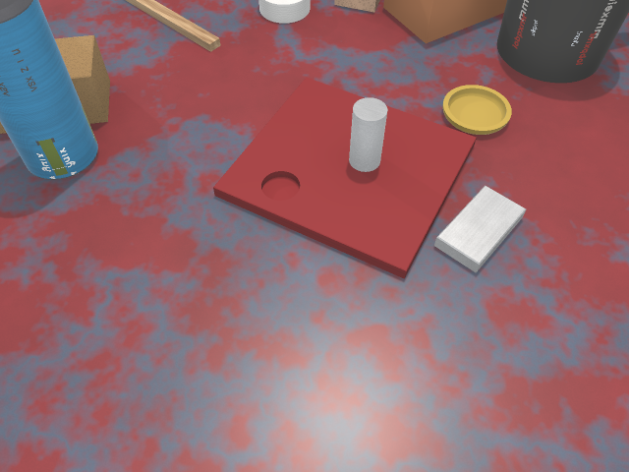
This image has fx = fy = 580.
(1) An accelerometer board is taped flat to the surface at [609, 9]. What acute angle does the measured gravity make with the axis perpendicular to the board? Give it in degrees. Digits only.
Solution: 88
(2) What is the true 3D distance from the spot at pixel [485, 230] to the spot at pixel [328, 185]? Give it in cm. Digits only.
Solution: 11
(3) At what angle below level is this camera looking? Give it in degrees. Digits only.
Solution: 54
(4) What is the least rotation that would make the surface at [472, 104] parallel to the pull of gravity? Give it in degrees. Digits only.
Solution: 90
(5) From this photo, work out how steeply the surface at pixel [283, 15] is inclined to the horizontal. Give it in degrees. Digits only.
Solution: 90
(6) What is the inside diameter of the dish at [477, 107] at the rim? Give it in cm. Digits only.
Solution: 5
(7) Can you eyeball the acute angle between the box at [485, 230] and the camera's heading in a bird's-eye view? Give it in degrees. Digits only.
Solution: 41
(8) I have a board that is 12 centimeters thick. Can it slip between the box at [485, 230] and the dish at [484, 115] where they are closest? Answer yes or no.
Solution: no
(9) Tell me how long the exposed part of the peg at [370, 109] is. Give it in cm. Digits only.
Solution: 5
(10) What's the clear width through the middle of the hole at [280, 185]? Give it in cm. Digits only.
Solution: 3
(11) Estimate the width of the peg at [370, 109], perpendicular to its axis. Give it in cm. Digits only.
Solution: 2
